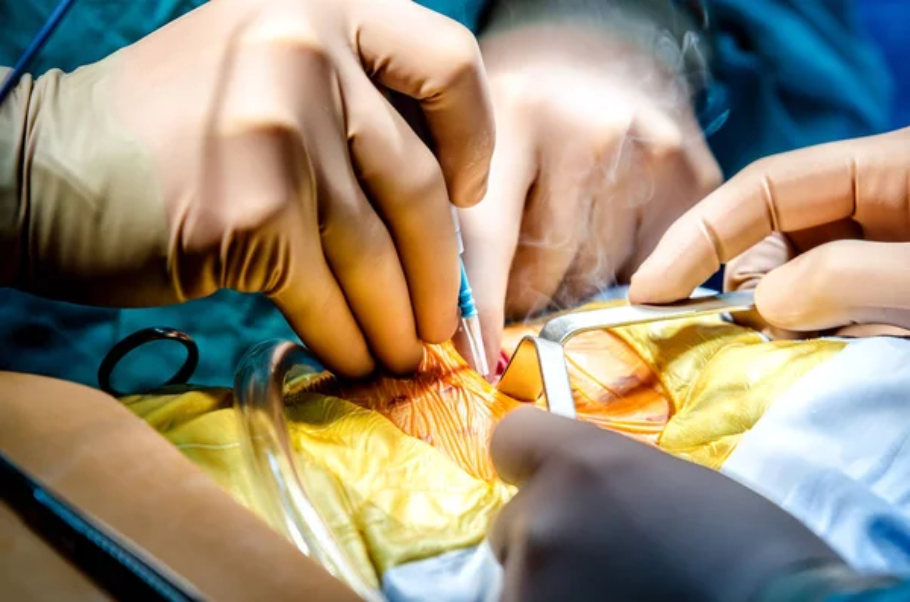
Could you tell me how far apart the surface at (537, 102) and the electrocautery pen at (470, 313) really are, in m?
Around 0.071 meters, point to point.
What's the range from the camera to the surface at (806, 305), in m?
0.350 meters, roughly.
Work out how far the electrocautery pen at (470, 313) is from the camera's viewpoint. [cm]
Depth: 35.5 centimeters.
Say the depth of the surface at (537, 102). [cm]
I'd say 35.2 centimeters.
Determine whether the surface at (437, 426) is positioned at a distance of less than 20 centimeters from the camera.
No.
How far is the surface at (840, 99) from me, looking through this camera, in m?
I'd estimate 0.379 meters.
